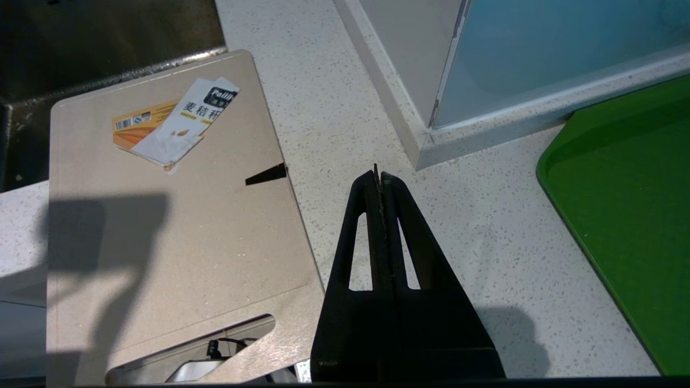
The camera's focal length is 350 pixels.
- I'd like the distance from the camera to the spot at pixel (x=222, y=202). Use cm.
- 37.4 centimeters
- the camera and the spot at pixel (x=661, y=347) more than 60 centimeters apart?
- No
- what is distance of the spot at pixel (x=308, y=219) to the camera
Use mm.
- 362 millimeters
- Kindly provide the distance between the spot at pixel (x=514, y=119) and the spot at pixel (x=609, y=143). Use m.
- 0.123 meters
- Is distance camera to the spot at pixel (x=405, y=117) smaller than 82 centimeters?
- Yes
